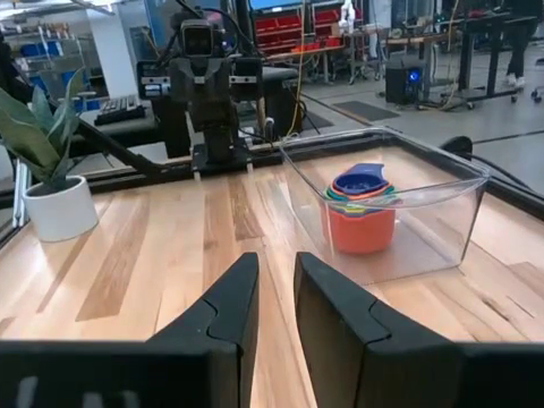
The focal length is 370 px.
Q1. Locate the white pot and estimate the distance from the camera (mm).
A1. (x=61, y=210), 524 mm

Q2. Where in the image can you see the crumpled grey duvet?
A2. I can't see the crumpled grey duvet here.

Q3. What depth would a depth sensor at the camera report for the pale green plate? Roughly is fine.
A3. The camera can't see the pale green plate from here.

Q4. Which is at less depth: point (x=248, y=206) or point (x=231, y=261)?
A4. Point (x=231, y=261) is closest.

